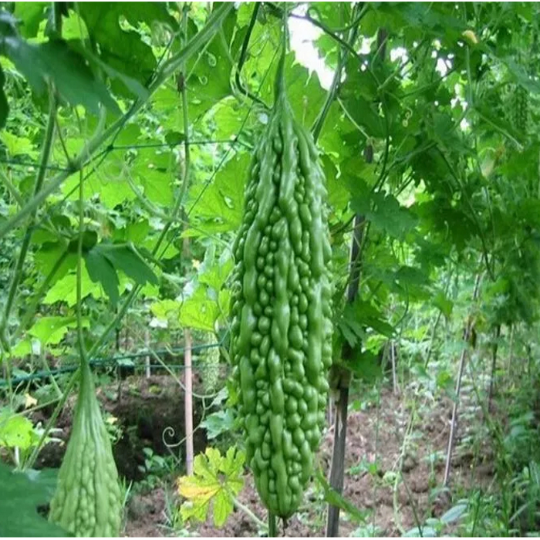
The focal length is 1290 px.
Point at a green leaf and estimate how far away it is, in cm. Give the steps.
Pixel: (59, 72)
Edges: (4, 38), (119, 109)
Size in pixels = √((119 − 4)² + (109 − 38)²) = 135 px
Physical size ≈ 7.6 cm
Distance = focal length × physical size ÷ size in pixels = 1290 × 7.6 ÷ 135 = 72.6 cm
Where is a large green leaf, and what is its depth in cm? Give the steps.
Pixel: (220, 199)
Edges: (198, 235), (247, 154)
Size in pixels = √((247 − 198)² + (235 − 154)²) = 95 px
Physical size ≈ 7.7 cm
Distance = focal length × physical size ÷ size in pixels = 1290 × 7.7 ÷ 95 = 104.6 cm
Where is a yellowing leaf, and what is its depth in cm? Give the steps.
Pixel: (212, 485)
Edges: (193, 518), (234, 447)
Size in pixels = √((234 − 193)² + (518 − 447)²) = 82 px
Physical size ≈ 7.5 cm
Distance = focal length × physical size ÷ size in pixels = 1290 × 7.5 ÷ 82 = 118.0 cm
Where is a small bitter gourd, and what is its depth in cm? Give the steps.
Pixel: (283, 308)
Edges: (280, 515), (283, 59)
Size in pixels = √((283 − 280)² + (515 − 59)²) = 456 px
Physical size ≈ 29.2 cm
Distance = focal length × physical size ÷ size in pixels = 1290 × 29.2 ÷ 456 = 82.6 cm
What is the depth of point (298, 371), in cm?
81.9
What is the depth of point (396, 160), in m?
1.12
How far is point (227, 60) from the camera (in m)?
1.00
